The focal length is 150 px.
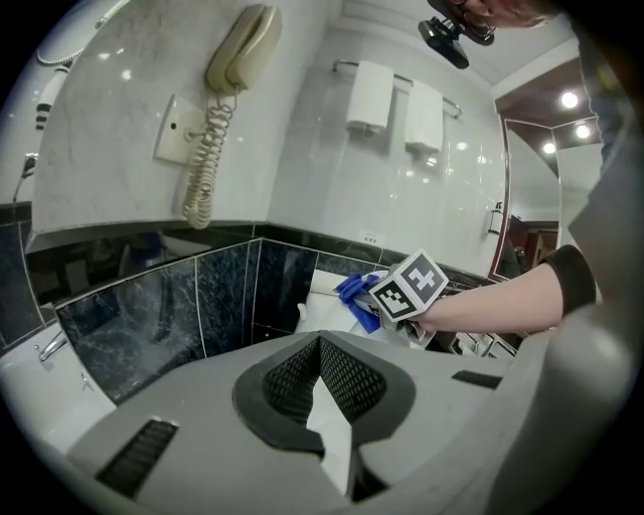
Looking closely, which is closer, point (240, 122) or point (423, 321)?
point (423, 321)

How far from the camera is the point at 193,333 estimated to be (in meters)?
0.243

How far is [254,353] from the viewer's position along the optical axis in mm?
74

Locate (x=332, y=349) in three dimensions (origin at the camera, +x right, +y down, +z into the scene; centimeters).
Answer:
(0.8, 6.0, 8.7)

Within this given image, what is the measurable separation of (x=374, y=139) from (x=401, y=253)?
0.460 meters

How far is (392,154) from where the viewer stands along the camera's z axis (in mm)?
488

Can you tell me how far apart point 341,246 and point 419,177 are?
0.421 meters

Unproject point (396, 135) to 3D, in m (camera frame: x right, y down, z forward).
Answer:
(0.304, -0.471, 0.470)

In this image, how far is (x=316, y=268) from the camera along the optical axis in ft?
1.915

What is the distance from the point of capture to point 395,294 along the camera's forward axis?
0.623 ft

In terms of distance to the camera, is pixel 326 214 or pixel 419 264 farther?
pixel 326 214

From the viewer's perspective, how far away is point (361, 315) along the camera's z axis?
1.068ft

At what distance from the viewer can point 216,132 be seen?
0.488 feet

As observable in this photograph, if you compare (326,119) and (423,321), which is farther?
(326,119)

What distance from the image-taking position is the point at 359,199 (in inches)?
20.81

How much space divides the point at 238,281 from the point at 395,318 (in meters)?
0.434

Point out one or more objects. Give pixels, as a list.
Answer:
- rail (350, 63)
- wall telephone (242, 45)
- coiled cord (201, 171)

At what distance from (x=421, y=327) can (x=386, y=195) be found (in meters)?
0.471
